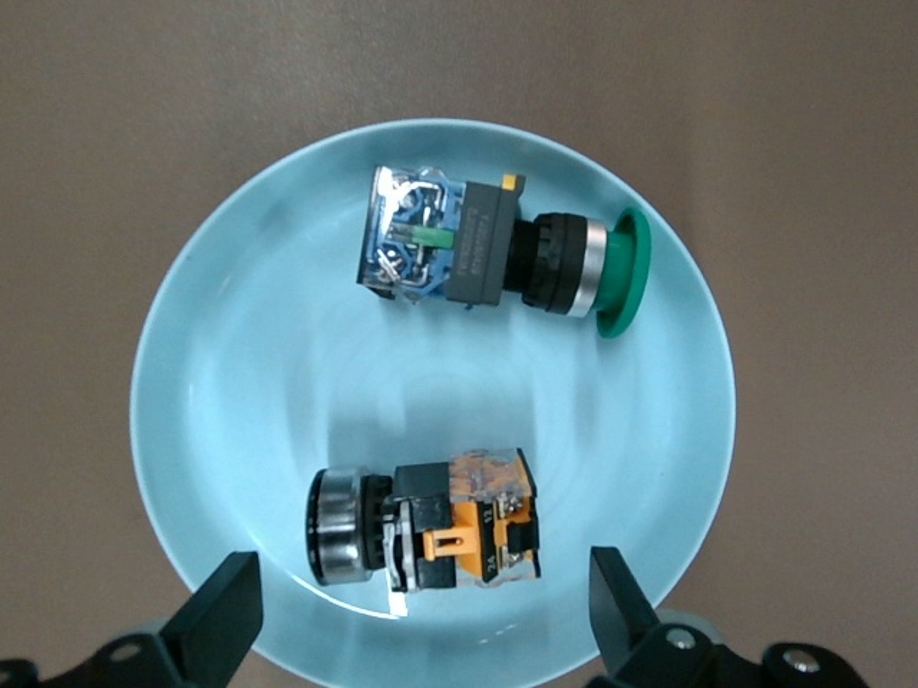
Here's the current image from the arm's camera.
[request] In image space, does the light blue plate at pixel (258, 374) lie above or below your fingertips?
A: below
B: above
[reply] B
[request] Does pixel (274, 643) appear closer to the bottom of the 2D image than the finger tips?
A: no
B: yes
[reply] B
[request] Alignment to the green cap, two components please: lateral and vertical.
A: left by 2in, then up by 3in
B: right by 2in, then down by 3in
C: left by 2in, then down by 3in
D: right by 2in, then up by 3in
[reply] D
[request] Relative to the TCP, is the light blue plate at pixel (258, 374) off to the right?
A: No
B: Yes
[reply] A
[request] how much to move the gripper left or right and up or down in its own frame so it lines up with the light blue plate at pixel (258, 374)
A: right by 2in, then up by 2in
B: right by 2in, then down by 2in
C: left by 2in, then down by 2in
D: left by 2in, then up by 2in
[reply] D
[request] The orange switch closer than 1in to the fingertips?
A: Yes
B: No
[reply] A
